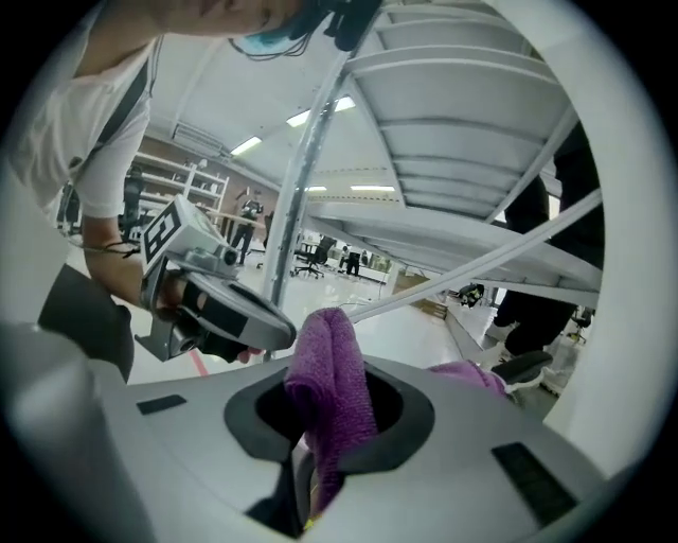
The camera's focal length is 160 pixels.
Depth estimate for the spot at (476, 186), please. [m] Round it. 0.56 m
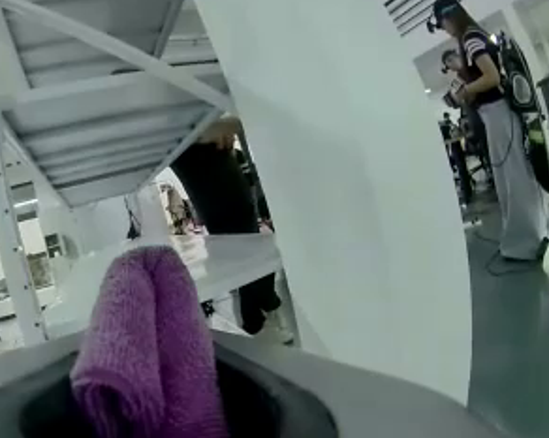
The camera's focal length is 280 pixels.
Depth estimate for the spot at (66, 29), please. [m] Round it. 0.35 m
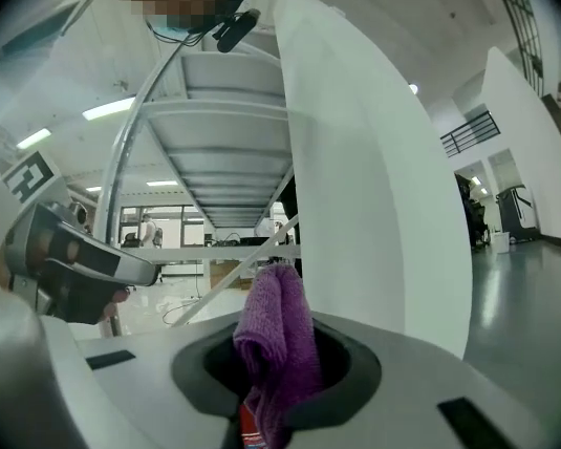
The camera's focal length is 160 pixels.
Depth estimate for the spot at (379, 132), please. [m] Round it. 0.13 m
